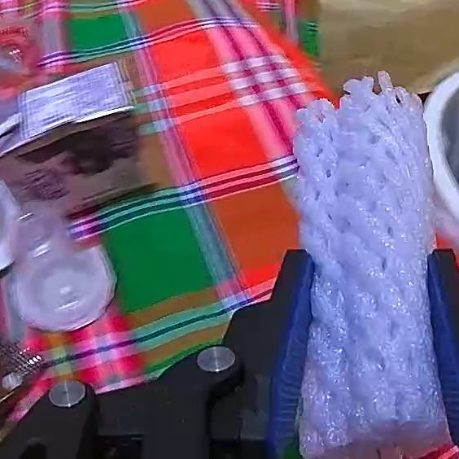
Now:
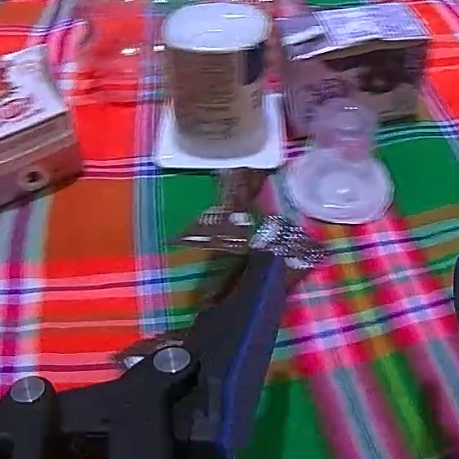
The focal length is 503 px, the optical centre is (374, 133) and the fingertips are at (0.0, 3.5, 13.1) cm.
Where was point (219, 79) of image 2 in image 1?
out of view
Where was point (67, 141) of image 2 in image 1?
out of view
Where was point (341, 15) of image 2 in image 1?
[42, 95]
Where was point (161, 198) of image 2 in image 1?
out of view
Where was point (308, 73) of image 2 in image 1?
[10, 170]
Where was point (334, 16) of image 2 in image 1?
[34, 97]
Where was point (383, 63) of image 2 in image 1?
[82, 147]
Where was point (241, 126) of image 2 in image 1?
out of view
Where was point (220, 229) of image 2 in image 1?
out of view
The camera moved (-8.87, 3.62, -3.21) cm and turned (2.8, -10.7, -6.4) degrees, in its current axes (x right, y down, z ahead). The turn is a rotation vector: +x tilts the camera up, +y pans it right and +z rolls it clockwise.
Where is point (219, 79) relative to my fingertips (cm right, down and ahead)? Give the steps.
Same point in image 1: out of view, so can't triangulate
Estimated depth ≈ 20.0 cm
Right of the camera ≈ -6.4 cm
Down from the camera ≈ -2.3 cm
Offset = (right, down, depth) − fingertips = (-6.4, -2.3, 20.0) − (0.0, 3.5, 13.1) = (-6.4, -5.8, 6.9) cm
Between the fingers? no
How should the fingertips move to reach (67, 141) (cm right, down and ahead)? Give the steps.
Same point in image 1: out of view, so can't triangulate
Estimated depth ≈ 18.6 cm
Right of the camera ≈ -13.1 cm
Down from the camera ≈ 0.3 cm
Offset = (right, down, depth) − fingertips = (-13.1, 0.3, 18.6) − (0.0, 3.5, 13.1) = (-13.1, -3.2, 5.5) cm
Between the fingers? no
